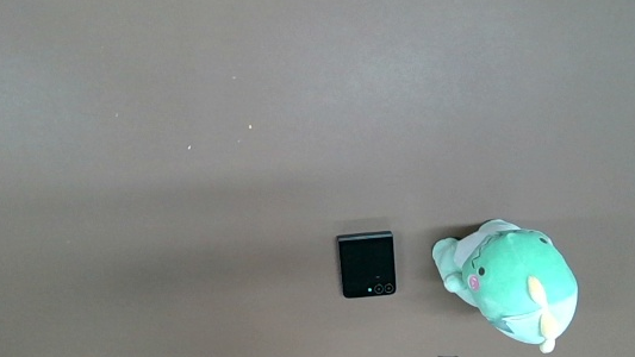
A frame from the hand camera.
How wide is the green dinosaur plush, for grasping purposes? 9.9 centimetres
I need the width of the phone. 7.1 centimetres
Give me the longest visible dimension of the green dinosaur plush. 14.3 centimetres
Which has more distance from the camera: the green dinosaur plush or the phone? The phone
